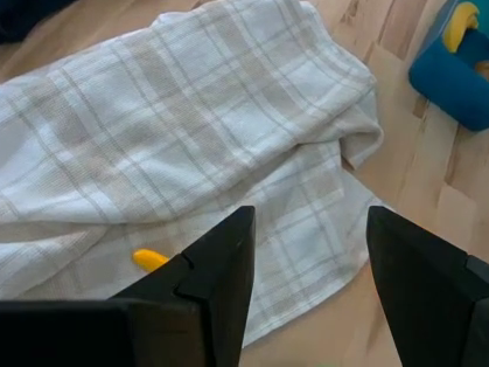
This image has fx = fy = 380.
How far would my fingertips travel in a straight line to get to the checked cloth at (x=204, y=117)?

About 21.8 cm from the checked cloth.

